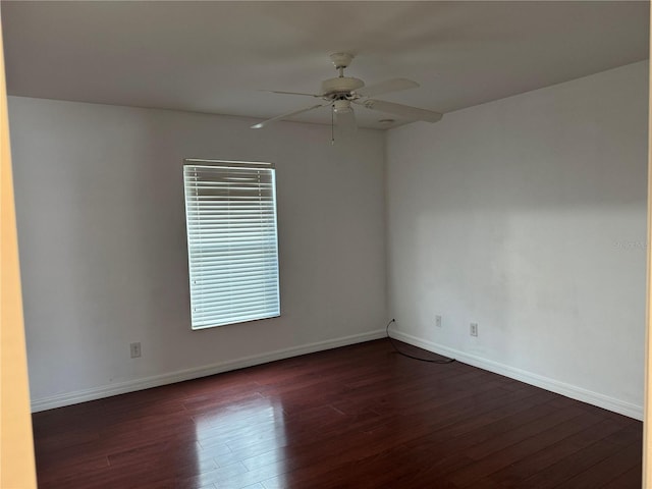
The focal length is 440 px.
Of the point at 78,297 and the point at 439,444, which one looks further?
the point at 78,297

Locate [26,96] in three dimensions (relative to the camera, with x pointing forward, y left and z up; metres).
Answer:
(3.15, 2.13, 1.05)

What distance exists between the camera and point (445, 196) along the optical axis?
4230 millimetres

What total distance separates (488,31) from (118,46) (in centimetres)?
193

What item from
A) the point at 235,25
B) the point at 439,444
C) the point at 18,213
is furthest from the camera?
the point at 18,213

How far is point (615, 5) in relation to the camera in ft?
6.64

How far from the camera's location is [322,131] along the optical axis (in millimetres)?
4508

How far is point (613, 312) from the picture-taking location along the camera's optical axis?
304cm

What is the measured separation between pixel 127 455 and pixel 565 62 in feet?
12.0

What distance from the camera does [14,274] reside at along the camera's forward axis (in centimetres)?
75

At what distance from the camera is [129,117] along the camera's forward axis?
140 inches

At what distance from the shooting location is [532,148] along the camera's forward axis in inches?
137

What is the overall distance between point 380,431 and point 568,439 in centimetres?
115

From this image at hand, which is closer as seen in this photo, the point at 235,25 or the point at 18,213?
the point at 235,25

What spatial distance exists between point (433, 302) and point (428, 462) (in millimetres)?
2111

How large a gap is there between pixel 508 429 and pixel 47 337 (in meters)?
3.33

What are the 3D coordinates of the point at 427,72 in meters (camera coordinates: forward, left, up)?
(2.93, -0.67, 1.14)

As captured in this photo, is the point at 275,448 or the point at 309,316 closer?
the point at 275,448

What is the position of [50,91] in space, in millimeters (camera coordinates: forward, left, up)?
(3043, 1895, 1055)

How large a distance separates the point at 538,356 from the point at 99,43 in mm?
3675

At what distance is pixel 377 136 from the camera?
4848 mm

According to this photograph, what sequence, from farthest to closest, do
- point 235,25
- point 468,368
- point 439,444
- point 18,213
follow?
point 468,368, point 18,213, point 439,444, point 235,25

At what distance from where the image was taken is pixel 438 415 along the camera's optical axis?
10.1 ft
